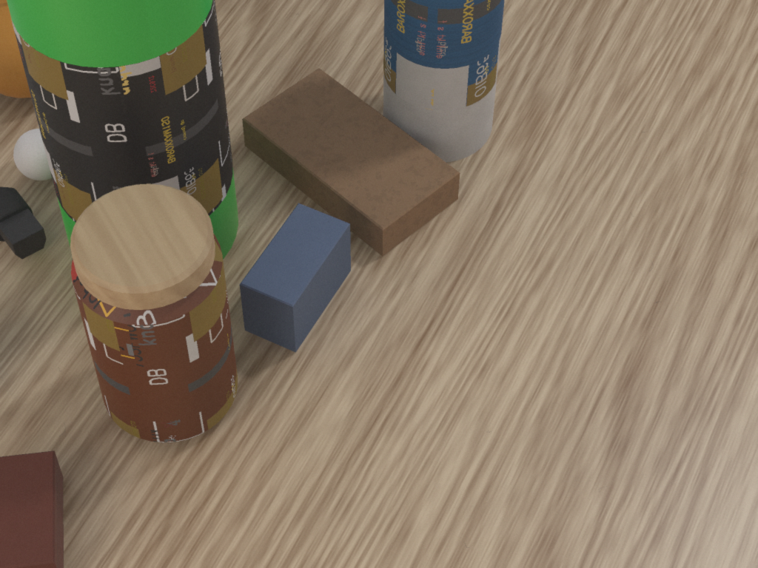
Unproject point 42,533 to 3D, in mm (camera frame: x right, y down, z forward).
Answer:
(-143, 106, 626)

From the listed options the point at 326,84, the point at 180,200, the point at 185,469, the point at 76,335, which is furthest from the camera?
the point at 326,84

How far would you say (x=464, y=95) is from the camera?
753 millimetres

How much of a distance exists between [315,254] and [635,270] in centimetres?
16.6

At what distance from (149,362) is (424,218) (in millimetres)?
193

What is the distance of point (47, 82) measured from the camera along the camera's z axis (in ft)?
2.07

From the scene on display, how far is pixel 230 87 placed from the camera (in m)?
0.82

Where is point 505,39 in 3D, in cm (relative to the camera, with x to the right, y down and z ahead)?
(7.3, -14.1, 84.9)

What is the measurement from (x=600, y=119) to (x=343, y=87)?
143mm

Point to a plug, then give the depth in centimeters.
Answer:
[19, 224], 74.0 centimeters

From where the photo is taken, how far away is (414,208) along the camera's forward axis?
0.74m

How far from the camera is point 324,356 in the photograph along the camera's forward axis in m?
0.71

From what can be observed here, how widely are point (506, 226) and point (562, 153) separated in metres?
0.06

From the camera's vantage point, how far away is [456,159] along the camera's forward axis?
79.0cm

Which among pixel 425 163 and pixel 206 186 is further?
pixel 425 163

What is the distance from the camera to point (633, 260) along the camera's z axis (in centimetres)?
75.0

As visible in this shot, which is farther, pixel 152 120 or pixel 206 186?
pixel 206 186

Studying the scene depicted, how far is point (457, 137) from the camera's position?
30.56 inches

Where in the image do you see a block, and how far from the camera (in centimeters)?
(296, 277), 69.3 centimeters
